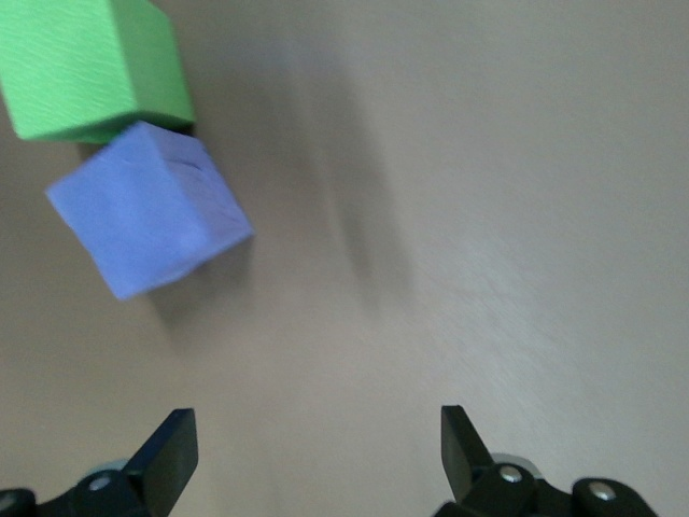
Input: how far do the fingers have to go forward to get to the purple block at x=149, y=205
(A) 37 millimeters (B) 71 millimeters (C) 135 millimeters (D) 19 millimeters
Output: A
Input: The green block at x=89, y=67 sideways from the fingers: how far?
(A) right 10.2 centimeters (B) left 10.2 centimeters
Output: B
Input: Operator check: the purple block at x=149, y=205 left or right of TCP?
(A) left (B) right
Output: A
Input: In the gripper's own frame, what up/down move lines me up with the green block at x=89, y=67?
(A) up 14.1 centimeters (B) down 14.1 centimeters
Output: A
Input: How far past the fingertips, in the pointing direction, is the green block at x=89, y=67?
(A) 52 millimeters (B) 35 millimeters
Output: B
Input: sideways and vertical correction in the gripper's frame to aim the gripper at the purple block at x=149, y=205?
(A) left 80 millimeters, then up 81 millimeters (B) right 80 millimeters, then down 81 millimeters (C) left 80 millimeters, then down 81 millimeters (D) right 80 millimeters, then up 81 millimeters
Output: A
